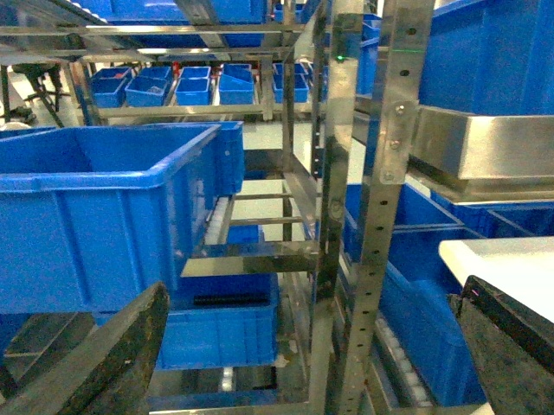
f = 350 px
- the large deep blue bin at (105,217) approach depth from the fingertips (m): 0.235
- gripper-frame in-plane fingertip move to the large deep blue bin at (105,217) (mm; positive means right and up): (-193, -115)
